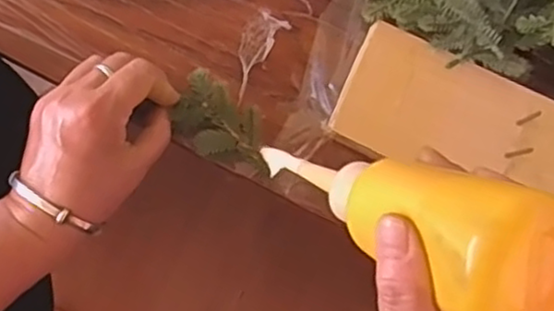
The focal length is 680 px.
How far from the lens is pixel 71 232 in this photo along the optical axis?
37.2cm

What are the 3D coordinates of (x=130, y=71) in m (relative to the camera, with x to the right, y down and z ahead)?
(-0.082, -0.047, 0.371)

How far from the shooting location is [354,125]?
0.431 meters

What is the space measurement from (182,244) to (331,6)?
1.430ft

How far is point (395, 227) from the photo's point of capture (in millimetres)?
272

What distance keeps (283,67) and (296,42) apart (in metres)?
0.020

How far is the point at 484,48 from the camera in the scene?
17.02 inches

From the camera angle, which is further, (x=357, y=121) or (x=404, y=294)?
(x=357, y=121)

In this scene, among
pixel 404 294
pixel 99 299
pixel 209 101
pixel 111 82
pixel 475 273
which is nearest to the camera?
pixel 475 273

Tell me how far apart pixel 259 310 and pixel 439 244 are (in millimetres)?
591

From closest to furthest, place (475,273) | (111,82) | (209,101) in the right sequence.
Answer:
(475,273), (111,82), (209,101)

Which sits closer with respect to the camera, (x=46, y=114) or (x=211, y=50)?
(x=46, y=114)

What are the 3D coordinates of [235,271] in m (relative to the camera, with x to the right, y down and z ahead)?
(-0.051, 0.138, 0.821)

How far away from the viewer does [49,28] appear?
1.416ft

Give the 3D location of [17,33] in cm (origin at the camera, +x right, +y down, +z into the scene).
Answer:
(-17.2, -8.0, 42.7)

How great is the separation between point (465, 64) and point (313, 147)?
0.107m

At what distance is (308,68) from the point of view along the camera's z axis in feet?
1.476

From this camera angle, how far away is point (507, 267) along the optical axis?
249 millimetres

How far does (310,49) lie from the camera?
451 mm

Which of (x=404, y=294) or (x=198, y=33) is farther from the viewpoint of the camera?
(x=198, y=33)

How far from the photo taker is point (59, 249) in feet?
1.211

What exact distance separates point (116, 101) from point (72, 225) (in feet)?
0.243

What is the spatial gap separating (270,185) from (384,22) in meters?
0.127
